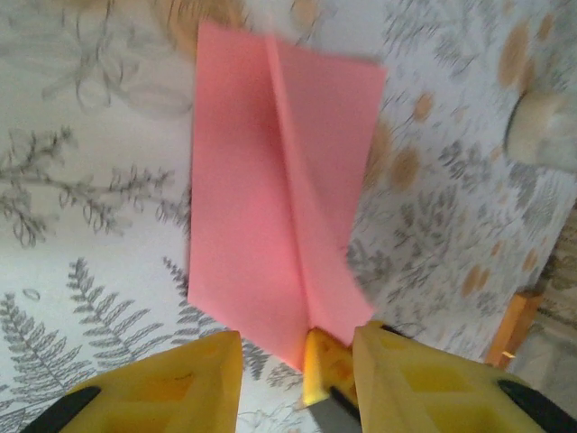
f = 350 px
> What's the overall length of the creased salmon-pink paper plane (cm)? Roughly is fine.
15 cm
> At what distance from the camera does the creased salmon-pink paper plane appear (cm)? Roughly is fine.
14 cm
